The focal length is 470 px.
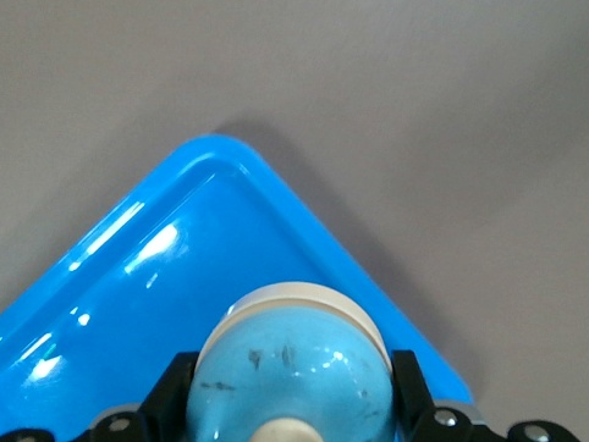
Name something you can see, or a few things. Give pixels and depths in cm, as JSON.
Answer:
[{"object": "blue bell", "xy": [289, 393], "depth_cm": 11.9}]

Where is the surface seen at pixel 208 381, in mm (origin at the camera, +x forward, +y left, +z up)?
(127, 22, -42)

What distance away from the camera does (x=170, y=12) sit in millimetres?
303

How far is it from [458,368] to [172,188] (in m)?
0.23

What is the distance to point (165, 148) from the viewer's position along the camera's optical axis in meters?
0.32

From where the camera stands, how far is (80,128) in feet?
1.06

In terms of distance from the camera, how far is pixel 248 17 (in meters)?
0.30

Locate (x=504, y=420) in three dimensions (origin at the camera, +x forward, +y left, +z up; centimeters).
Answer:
(33.7, -15.1, -14.4)

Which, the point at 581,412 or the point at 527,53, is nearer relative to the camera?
the point at 527,53

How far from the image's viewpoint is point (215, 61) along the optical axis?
30.6cm

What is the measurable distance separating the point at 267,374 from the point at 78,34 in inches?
11.13

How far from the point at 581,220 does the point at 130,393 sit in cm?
33.6

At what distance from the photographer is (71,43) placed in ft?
1.03

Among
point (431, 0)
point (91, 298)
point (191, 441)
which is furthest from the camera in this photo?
point (91, 298)

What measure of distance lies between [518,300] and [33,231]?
33.9cm

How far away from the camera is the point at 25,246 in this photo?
34.1cm

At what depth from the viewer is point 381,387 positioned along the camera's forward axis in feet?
0.41

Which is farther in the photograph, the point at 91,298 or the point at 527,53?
the point at 91,298
